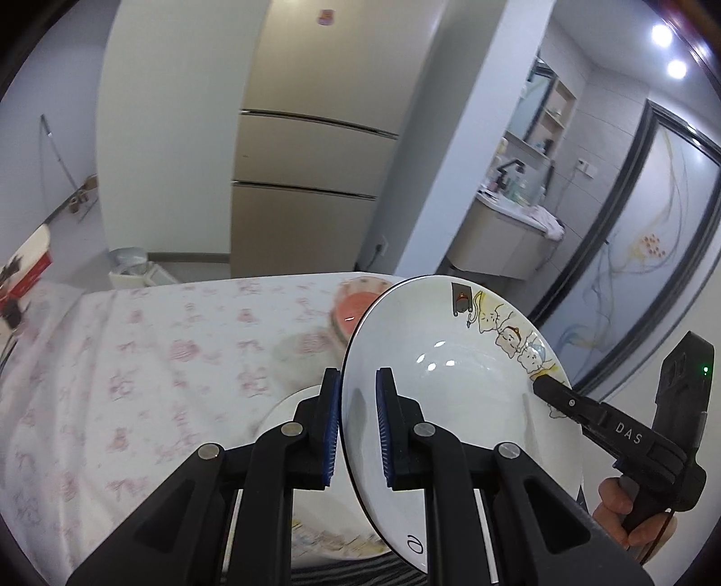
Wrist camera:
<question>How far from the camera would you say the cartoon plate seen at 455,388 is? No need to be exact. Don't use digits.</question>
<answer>sixteen centimetres</answer>
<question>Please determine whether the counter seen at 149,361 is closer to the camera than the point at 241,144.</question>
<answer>yes</answer>
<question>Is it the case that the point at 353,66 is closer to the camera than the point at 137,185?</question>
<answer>yes</answer>
